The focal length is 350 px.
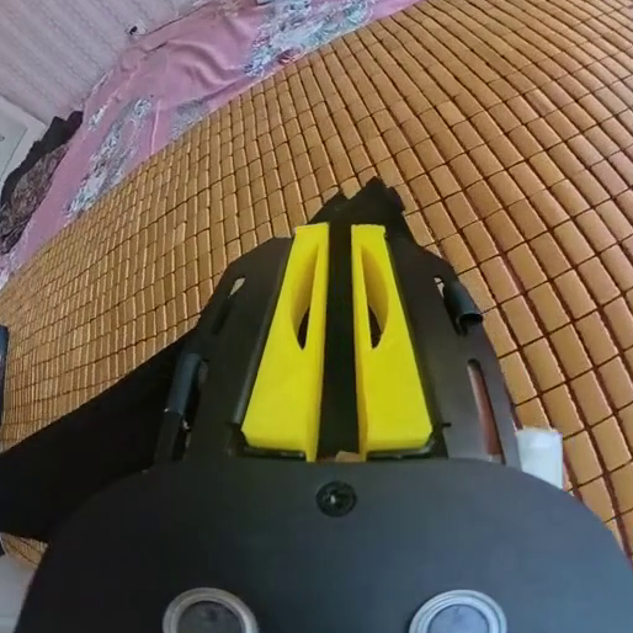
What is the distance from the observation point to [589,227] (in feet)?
0.772

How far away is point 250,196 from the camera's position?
44.4 centimetres

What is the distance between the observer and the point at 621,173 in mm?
226

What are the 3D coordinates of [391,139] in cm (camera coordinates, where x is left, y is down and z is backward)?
(-8.7, -20.2, -35.7)

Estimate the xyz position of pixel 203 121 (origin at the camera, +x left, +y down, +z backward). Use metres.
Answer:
(0.224, -0.360, -0.568)

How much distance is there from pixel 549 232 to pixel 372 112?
0.267 meters

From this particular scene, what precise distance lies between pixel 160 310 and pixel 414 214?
14.23 inches

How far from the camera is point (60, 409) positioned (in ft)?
1.788

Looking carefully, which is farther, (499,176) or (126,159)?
(126,159)

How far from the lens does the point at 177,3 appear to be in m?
1.037

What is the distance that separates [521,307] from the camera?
25.5 cm

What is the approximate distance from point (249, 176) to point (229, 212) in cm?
6.1

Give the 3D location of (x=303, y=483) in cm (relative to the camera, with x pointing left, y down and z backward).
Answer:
(0.2, 2.8, -5.5)

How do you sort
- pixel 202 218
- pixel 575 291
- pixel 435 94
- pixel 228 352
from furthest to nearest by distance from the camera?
pixel 202 218, pixel 435 94, pixel 575 291, pixel 228 352

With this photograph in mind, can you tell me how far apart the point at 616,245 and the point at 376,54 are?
426mm

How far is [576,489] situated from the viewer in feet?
0.669

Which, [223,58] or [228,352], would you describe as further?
[223,58]

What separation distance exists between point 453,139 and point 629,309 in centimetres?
24.6

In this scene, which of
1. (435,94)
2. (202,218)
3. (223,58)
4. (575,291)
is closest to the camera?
(575,291)

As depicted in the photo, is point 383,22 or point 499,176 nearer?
point 499,176

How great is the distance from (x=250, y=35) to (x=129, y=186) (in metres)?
0.450

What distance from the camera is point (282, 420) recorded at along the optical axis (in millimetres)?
69

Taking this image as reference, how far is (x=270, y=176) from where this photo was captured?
0.435 m
